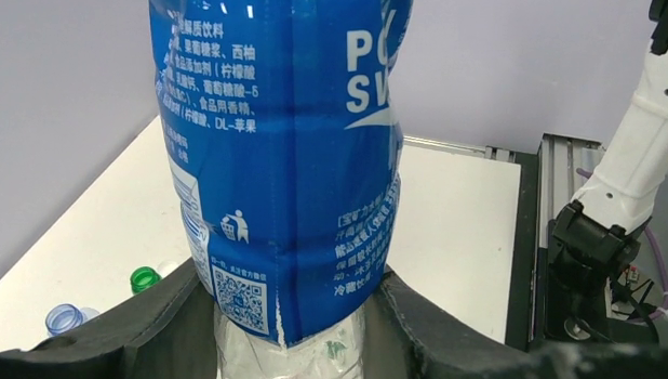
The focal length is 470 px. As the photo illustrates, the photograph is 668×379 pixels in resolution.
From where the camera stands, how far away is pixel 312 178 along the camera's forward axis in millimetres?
82

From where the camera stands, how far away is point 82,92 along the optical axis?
753 millimetres

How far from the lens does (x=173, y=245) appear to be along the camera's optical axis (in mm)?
699

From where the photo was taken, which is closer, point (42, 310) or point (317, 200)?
point (317, 200)

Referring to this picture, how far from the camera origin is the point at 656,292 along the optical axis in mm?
618

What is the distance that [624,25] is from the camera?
0.693m

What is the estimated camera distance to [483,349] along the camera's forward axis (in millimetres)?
72

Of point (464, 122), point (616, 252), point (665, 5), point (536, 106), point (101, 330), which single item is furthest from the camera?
point (464, 122)

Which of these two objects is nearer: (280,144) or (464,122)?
(280,144)

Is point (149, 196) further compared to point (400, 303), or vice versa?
point (149, 196)

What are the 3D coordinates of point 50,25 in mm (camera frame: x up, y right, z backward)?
(242, -419, -670)

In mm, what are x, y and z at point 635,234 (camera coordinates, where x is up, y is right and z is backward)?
(-49, 327, -521)

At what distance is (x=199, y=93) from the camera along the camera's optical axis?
7.7 cm

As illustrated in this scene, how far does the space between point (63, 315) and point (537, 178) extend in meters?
0.709

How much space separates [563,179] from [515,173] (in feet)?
0.245

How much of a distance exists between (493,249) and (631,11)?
0.383 meters

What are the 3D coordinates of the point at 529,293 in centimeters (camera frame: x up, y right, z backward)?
(-13.9, 25.8, -62.8)

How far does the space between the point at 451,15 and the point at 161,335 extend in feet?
2.527

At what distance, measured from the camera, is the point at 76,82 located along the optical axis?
2.416 feet

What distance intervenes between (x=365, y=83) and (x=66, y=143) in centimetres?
79.7

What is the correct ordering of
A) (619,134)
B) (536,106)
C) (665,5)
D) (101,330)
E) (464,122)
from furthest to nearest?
(464,122) > (536,106) > (619,134) > (665,5) > (101,330)

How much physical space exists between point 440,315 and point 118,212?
29.90 inches

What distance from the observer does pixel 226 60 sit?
0.242 ft
